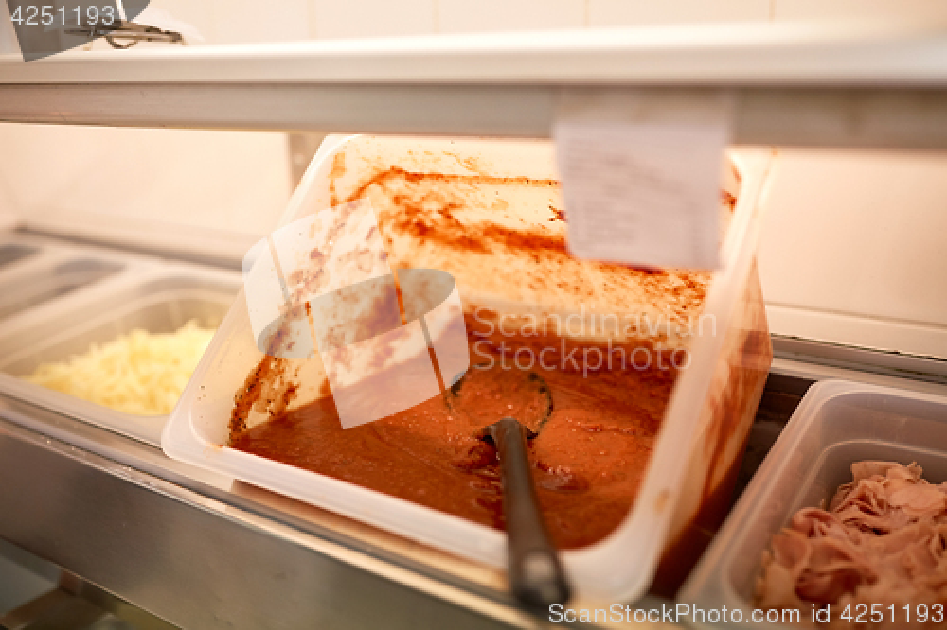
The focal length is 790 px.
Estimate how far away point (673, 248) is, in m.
0.300
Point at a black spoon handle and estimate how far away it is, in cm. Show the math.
Location: (527, 525)
Opposite edges: (504, 419), (544, 610)
Apparent size = sqrt((544 - 504)^2 + (610 - 419)^2) = 195 px
Real size ≈ 8.0 cm
Depth = focal length * real size / apparent size = 790 * 8.0 / 195 = 32.4 cm
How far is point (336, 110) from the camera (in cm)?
33.6
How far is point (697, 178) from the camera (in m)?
0.284
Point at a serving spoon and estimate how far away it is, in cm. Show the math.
Location: (516, 473)
Opposite edges: (493, 367), (546, 610)
Apparent size = sqrt((546 - 493)^2 + (610 - 367)^2) = 249 px
Real size ≈ 12.9 cm
Depth = focal length * real size / apparent size = 790 * 12.9 / 249 = 40.9 cm
